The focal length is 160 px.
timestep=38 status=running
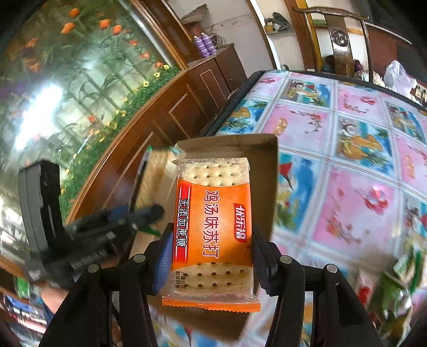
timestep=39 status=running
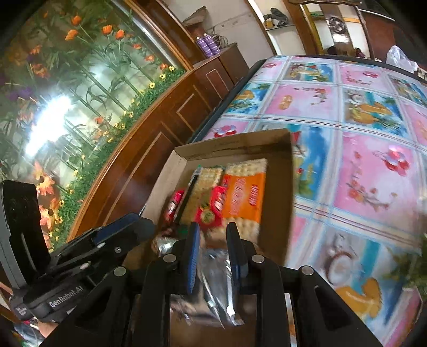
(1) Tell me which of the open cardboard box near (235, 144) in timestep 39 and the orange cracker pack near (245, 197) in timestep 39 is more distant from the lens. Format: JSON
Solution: {"answer": "open cardboard box"}
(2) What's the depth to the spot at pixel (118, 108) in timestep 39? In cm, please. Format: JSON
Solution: {"answer_cm": 81.4}
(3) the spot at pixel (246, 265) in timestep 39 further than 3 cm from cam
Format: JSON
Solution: {"answer": true}
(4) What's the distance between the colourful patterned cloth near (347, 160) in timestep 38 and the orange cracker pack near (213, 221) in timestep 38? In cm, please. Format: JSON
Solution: {"answer_cm": 25.1}
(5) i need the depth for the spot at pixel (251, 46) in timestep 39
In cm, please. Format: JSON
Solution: {"answer_cm": 108.0}
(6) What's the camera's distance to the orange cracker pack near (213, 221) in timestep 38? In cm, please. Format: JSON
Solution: {"answer_cm": 10.7}
